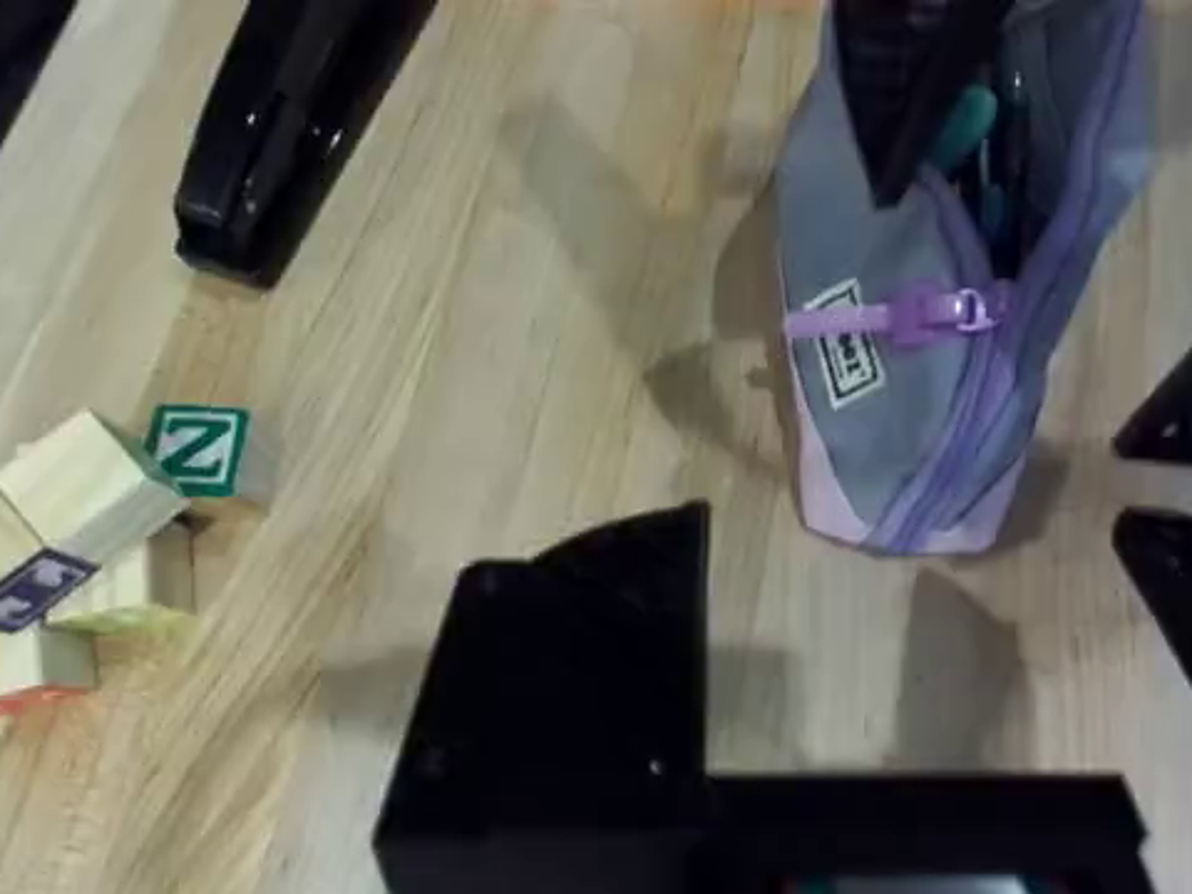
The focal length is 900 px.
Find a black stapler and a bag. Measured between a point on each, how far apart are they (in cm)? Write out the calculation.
Black stapler: at (316, 50), depth ~ 32.6 cm
Bag: at (925, 338), depth ~ 27.0 cm
Gap across the image ~ 23.4 cm
Depth gap = 32.6 - 27.0 = 5.6 cm
Distance = sqrt(gap across the image**2 + depth gap**2) = sqrt(23.4**2 + 5.6**2) = 24.1 cm
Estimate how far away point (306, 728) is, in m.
0.29
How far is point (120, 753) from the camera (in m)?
0.28
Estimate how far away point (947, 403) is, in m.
0.27
